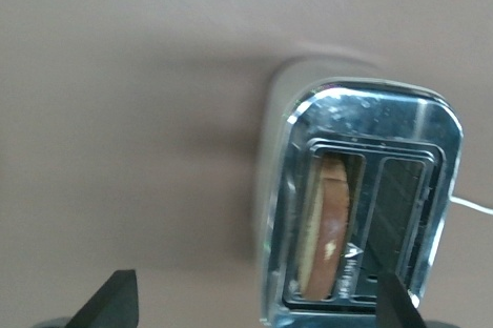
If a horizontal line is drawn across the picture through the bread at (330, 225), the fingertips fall below it.
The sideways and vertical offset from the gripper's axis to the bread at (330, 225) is 0.045 metres to the right and 0.030 metres down.
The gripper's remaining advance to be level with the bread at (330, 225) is 0.154 metres.
